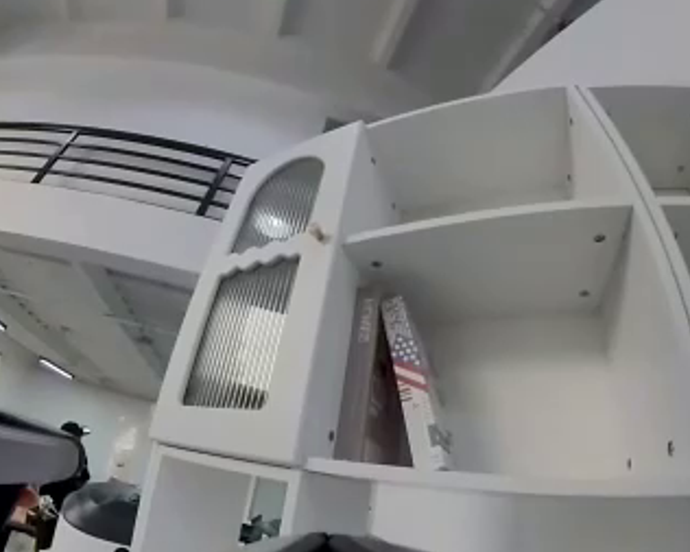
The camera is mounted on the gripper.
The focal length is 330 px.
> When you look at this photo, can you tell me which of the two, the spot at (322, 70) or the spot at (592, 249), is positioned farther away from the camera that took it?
The spot at (322, 70).
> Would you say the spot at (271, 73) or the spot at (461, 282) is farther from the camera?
The spot at (271, 73).
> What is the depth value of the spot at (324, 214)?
21.2 inches.
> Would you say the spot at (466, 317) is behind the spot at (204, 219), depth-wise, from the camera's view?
No.
